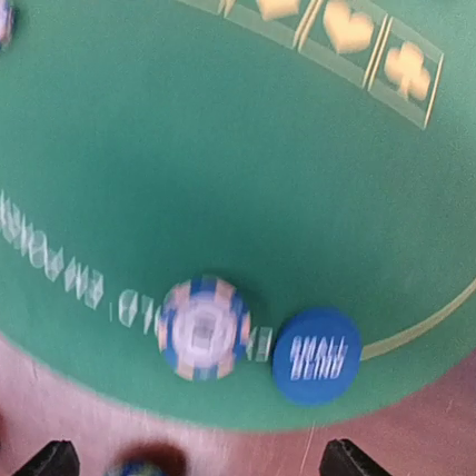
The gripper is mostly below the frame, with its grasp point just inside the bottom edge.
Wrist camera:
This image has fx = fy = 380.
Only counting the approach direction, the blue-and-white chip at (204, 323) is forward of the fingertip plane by 3.0 inches.
